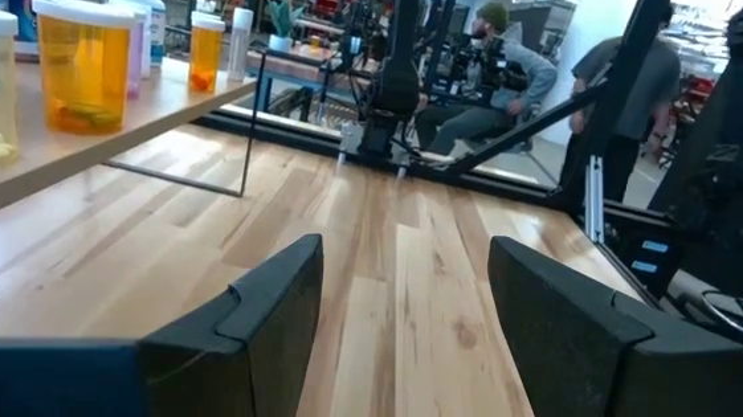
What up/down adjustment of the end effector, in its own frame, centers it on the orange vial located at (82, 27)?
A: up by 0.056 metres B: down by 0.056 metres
A
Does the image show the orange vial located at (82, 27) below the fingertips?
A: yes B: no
B
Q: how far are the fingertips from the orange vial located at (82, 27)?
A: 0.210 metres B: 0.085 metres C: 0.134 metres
A
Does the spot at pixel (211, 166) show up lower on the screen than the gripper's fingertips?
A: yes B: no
B
